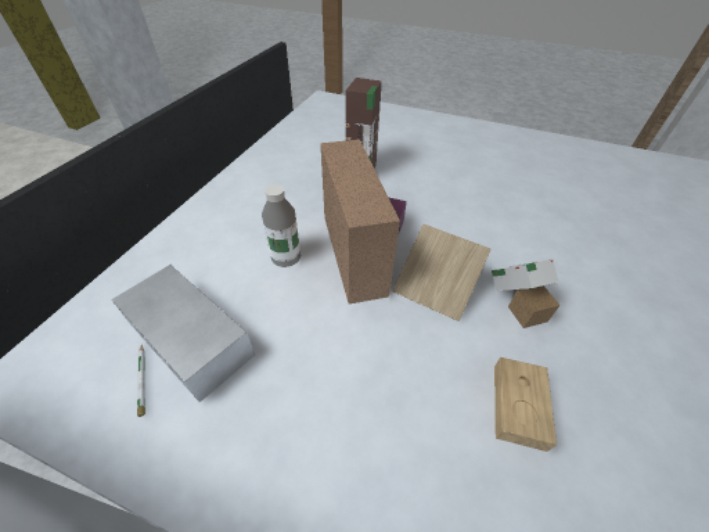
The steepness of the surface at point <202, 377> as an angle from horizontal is 89°.
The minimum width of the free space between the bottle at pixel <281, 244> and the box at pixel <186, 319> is 14.3 cm.
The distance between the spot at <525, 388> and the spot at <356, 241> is 30.3 cm.
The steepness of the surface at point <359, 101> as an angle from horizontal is 90°.
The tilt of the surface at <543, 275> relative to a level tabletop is 38°.
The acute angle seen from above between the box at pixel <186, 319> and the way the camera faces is 51°.
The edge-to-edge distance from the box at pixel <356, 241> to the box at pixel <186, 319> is 16.9 cm.
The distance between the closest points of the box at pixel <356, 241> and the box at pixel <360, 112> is 12.8 cm.
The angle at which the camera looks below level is 47°.
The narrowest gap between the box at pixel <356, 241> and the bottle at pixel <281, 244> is 6.3 cm.
